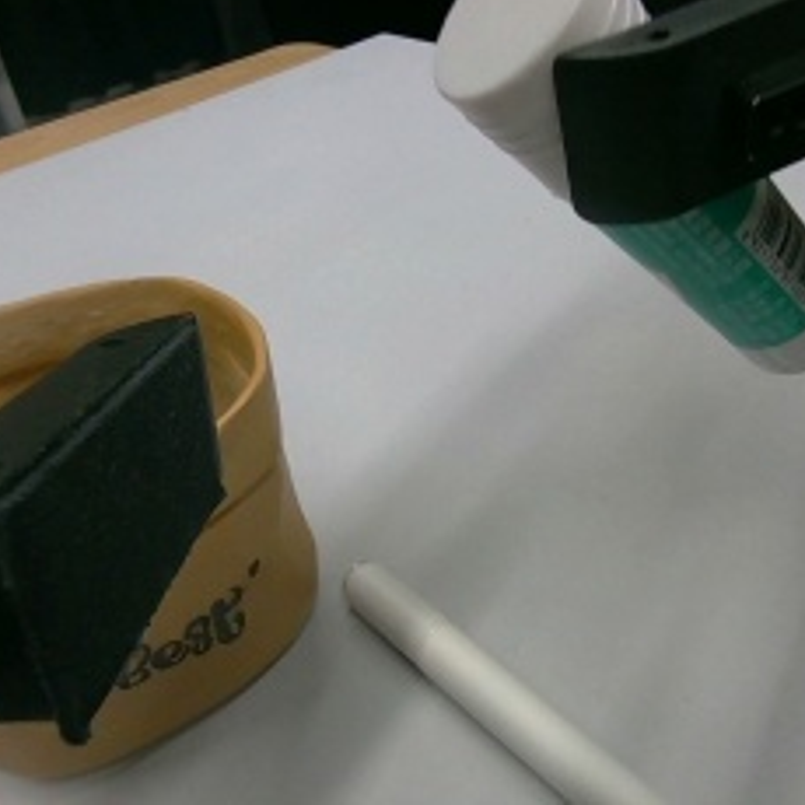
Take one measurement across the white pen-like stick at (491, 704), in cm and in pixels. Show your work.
Actual size ~ 1.2 cm
Edge pixels: (476, 723), (512, 680)
Size in pixels = sqrt((512 - 476)**2 + (723 - 680)**2) = 56 px
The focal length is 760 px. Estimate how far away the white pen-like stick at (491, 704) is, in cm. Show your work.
Distance from the camera = focal length * actual size / size in pixels = 760 * 1.2 / 56 = 16.3 cm
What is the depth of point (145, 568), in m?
0.08
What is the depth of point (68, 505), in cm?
6.6
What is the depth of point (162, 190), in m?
0.38
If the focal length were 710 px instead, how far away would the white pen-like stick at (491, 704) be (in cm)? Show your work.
Distance from the camera = focal length * actual size / size in pixels = 710 * 1.2 / 56 = 15.2 cm
